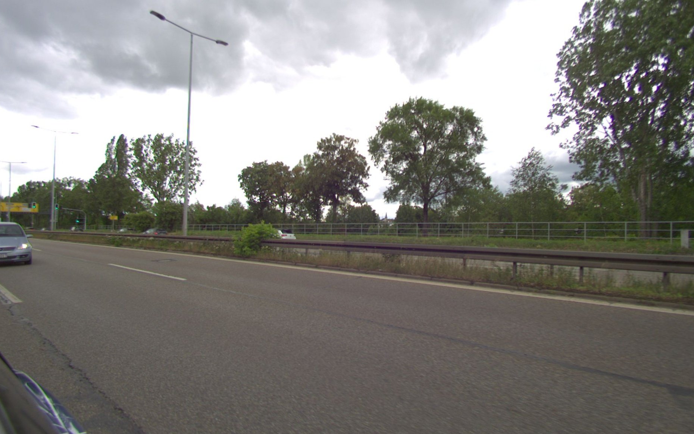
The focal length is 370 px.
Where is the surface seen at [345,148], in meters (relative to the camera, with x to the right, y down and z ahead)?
(-0.20, -7.46, 41.71)

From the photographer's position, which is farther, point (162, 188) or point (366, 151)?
point (162, 188)

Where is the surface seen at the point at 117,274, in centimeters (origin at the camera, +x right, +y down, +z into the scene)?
(-661, 161, 1067)

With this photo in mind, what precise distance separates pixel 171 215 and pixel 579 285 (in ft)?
202

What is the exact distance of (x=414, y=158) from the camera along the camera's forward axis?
38.7 metres

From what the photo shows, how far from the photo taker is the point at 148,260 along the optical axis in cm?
1431

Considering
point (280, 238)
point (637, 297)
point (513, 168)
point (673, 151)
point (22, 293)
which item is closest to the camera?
point (637, 297)

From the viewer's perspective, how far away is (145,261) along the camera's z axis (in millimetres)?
14095

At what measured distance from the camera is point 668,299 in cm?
630

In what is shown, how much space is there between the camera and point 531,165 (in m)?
33.5

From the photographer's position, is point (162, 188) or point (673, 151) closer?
point (673, 151)

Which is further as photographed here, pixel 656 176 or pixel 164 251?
pixel 656 176

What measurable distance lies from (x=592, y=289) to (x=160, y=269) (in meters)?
11.6

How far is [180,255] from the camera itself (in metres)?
16.8

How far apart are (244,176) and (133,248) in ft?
110

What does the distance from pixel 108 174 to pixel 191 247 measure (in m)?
75.5

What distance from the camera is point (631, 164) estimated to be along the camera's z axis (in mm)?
29286

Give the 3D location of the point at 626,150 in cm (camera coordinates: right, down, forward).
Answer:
(2186, -508, 2929)

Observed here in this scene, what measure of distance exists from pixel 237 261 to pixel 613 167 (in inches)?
1230

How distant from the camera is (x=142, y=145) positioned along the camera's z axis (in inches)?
2704

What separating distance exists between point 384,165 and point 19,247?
30892 mm

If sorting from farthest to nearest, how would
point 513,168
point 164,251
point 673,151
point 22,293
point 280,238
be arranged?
point 513,168 > point 673,151 > point 164,251 > point 280,238 > point 22,293

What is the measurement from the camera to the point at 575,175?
3105 centimetres
